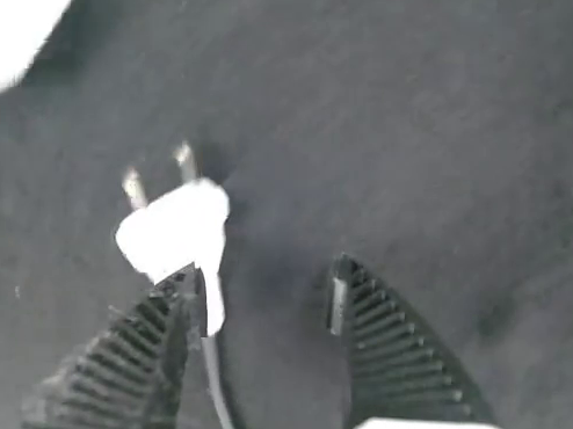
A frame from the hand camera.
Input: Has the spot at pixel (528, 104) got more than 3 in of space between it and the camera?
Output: Yes.
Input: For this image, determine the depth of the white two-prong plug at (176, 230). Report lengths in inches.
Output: 5.2 in.
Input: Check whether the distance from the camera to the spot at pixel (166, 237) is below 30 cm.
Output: Yes.
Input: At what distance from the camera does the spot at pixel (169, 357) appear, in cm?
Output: 10.1 cm.
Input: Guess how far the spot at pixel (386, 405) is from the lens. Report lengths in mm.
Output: 88 mm.
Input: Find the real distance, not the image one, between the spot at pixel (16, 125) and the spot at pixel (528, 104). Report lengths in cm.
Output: 12.1 cm.
